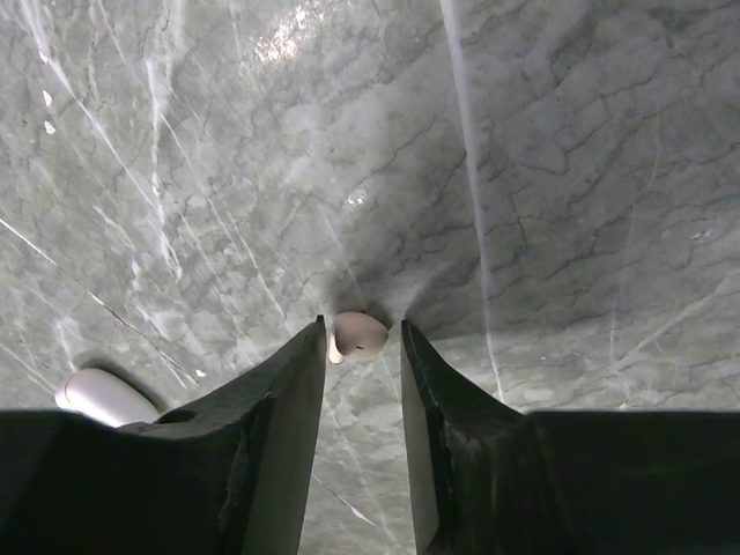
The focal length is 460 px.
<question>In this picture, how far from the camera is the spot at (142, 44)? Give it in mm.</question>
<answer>Around 109 mm.</answer>
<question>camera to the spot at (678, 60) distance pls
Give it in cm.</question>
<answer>Around 8.0 cm.</answer>
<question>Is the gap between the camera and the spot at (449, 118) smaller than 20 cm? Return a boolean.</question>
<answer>True</answer>
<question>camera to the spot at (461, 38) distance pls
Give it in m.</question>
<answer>Around 0.088 m.</answer>
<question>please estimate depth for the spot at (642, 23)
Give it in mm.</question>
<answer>Around 78 mm.</answer>
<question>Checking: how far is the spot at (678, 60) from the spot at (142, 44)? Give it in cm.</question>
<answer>Around 11.5 cm.</answer>
